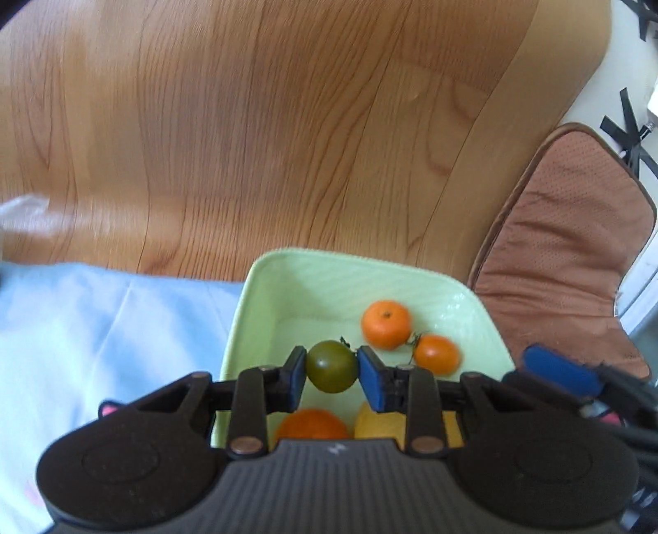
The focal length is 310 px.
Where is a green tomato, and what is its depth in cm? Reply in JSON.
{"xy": [332, 366], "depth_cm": 13.2}
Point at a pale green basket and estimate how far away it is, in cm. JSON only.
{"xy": [300, 297], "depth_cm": 22.8}
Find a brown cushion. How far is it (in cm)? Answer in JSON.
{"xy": [576, 221], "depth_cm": 26.9}
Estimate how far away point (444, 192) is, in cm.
26.4
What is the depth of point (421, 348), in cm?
21.2
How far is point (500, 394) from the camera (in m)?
0.080
